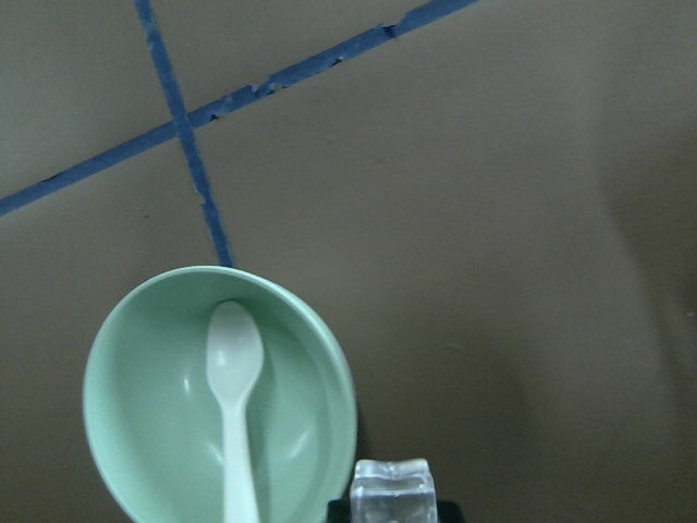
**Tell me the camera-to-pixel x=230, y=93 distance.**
roughly 0.281 meters

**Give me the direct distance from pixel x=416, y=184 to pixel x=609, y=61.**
roughly 0.105 meters

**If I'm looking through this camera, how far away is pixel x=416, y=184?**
roughly 0.258 meters

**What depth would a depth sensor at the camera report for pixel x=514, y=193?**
roughly 0.247 meters

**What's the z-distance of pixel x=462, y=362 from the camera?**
roughly 0.255 meters

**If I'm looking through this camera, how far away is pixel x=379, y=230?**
roughly 0.263 meters

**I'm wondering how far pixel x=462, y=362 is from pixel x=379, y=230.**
roughly 0.079 meters

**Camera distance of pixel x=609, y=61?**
roughly 0.235 meters

